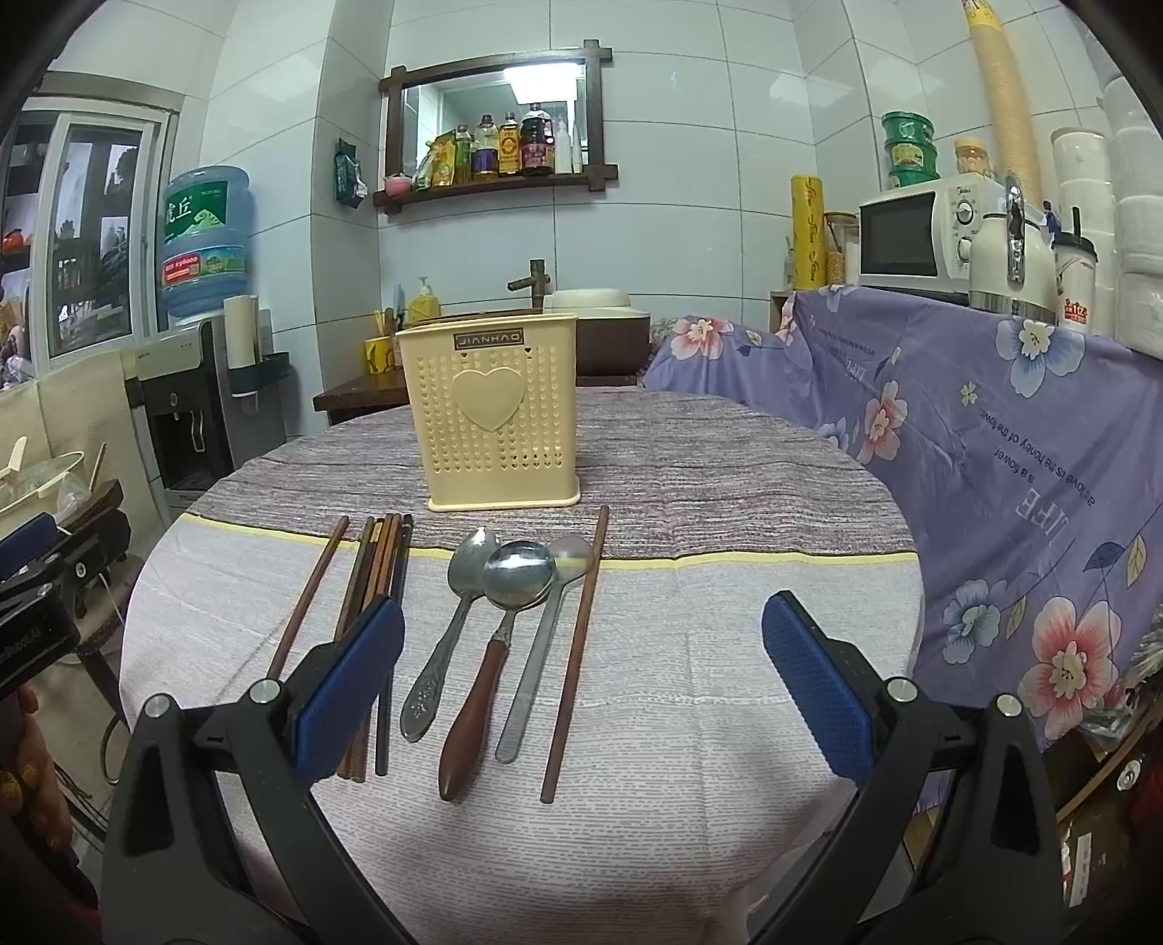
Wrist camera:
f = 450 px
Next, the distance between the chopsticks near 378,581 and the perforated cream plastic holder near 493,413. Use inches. ~6.0 in
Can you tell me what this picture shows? A two-fingered gripper reaches over a cloth-covered round table with spoons, chopsticks and a cream plastic basket, in a tiled room with a microwave and a water dispenser.
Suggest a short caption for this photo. Spoons and chopsticks beside a basket
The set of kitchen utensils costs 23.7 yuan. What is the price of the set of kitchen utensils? The set costs 23.7 yuan.
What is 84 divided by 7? It's 12
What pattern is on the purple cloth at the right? It has large pink and blue-white flowers with some printed lettering.
